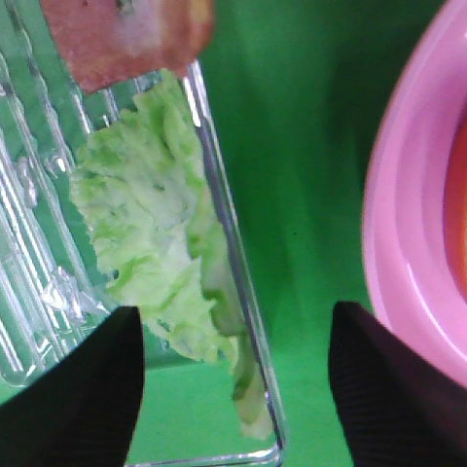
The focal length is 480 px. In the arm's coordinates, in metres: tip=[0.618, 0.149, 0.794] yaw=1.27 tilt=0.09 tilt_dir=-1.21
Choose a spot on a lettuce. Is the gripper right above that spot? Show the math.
Lettuce: at (141, 195)
Going straight down, the gripper lands at: (242, 232)
Error right in the image ≈ -0.037 m
Error up in the image ≈ 0.012 m
Image right, in the arm's axes = (cos(yaw), sin(yaw)) = (cos(1.27), sin(1.27)) = (0.296, 0.955)
Image up, in the arm's axes = (-sin(yaw), cos(yaw)) = (-0.955, 0.296)
Move = error right · image right + error up · image up = -0.037 · (0.296, 0.955) + 0.012 · (-0.955, 0.296) = (-0.022, -0.032) m
Goal = tip + move = (0.618, 0.149) + (-0.022, -0.032) = (0.596, 0.117) m
Length of the move = √((-0.022)² + (-0.032)²) = 0.039 m
Lined up (within 0.02 m)? 0.039 ≥ 0.02, so no
